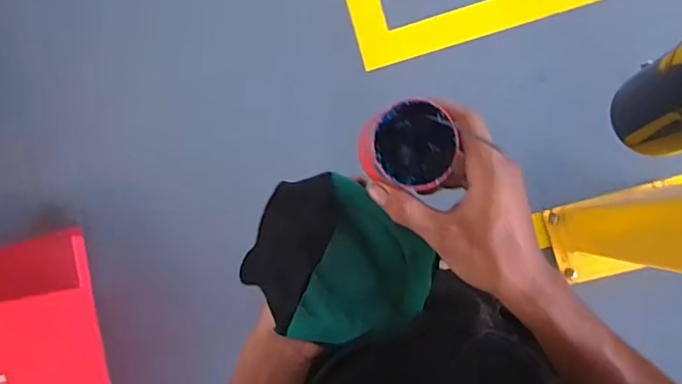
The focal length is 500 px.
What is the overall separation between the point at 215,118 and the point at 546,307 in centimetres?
184.9

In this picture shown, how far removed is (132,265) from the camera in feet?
5.858

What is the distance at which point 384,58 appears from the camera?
5.390 ft

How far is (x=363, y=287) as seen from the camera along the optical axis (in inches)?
17.19

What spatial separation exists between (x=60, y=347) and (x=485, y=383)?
1.383 m

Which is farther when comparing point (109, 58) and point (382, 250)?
point (109, 58)

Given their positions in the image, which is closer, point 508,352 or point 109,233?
point 508,352

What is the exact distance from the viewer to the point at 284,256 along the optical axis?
1.404 feet

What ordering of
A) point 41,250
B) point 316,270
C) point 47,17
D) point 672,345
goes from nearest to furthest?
point 316,270, point 672,345, point 41,250, point 47,17

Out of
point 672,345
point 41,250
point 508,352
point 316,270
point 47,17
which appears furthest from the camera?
point 47,17

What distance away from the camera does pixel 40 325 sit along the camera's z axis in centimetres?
145.7

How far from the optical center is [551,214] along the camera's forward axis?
150.3cm

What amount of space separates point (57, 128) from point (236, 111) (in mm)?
668

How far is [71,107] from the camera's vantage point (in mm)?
1887

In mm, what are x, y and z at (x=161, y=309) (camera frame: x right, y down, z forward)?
(-628, 411, 1767)

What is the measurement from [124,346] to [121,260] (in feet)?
0.975

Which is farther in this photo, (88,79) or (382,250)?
(88,79)

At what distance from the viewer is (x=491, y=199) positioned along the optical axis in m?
0.361

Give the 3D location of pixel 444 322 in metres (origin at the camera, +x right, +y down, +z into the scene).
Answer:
(0.122, 0.154, 0.596)

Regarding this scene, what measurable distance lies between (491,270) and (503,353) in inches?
10.06

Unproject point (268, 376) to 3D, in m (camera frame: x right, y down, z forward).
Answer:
(-0.064, 0.163, 0.445)

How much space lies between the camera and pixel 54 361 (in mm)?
1481

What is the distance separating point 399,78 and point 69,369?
4.641 ft
